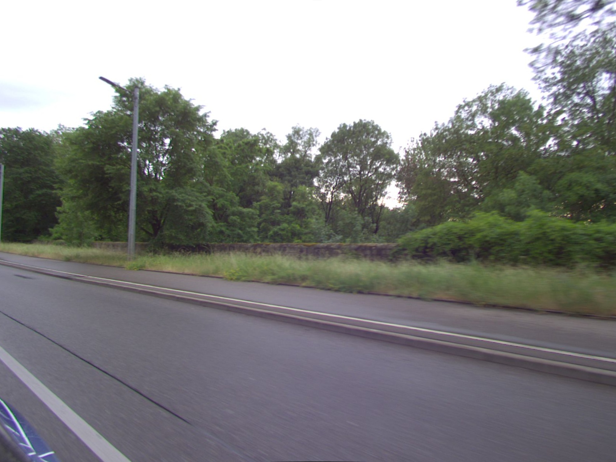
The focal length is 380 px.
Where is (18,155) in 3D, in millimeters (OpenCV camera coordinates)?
(-35336, -8950, 48017)

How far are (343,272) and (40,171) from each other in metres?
52.9

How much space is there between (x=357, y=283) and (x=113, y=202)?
19.4 m

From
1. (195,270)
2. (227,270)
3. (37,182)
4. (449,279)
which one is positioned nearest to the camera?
(449,279)

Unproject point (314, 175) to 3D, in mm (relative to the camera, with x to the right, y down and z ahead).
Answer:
(734, -5945, 42252)

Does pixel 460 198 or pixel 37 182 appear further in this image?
pixel 37 182

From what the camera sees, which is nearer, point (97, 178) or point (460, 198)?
point (97, 178)

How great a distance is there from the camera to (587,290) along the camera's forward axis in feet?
21.0

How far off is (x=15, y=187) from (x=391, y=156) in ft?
155

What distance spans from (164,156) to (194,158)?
1.70 m

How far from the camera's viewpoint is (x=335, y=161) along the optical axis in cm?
4270

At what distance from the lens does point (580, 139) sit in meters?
23.3

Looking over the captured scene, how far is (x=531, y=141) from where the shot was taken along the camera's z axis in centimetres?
2240

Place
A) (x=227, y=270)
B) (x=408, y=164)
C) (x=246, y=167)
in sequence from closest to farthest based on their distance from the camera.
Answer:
(x=227, y=270) → (x=246, y=167) → (x=408, y=164)

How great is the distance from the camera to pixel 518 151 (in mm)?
22183

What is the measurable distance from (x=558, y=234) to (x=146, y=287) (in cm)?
1147

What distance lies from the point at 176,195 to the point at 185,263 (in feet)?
15.0

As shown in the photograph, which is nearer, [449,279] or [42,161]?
[449,279]

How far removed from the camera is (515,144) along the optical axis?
81.9 feet

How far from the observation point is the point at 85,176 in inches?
845

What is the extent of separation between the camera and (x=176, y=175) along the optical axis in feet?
85.9

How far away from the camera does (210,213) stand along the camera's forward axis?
20.2 meters

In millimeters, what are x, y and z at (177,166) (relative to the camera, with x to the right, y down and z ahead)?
(-7984, -3883, 23848)
